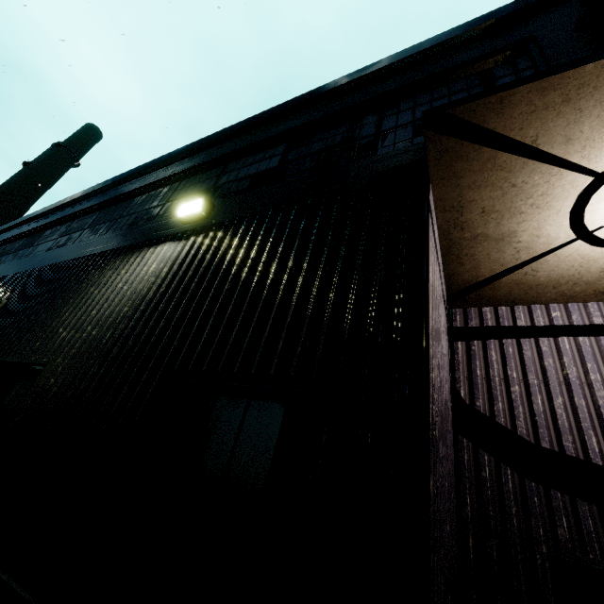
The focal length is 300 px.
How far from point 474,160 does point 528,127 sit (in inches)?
14.3

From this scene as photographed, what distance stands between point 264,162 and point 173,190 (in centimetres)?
219

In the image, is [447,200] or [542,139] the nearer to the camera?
[542,139]

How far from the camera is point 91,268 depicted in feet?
15.6

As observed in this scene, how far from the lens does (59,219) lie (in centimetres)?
801

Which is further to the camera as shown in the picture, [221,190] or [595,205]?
[221,190]

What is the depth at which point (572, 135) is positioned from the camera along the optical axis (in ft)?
6.87

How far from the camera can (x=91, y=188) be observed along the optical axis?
7.70 m

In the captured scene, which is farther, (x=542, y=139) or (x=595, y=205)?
(x=595, y=205)

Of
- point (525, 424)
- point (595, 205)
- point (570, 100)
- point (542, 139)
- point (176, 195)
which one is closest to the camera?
point (570, 100)

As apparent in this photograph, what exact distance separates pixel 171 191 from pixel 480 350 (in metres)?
5.78

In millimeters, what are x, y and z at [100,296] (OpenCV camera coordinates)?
(-2658, -68, 3984)

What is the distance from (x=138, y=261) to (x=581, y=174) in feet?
15.6

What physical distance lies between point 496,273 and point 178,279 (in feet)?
11.5

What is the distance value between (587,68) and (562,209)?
1.07 meters

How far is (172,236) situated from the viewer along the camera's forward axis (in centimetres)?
414

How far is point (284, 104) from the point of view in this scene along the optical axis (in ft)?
16.3

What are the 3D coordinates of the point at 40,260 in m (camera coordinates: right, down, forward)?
(-5.48, -0.88, 6.32)

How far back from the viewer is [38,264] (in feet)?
20.2

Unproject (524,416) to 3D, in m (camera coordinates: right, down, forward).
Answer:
(2.19, 1.13, 2.97)

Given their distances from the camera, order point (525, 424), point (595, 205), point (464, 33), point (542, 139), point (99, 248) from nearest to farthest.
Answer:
point (542, 139) → point (595, 205) → point (525, 424) → point (464, 33) → point (99, 248)

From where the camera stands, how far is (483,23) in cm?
362

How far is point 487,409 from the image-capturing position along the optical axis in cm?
314
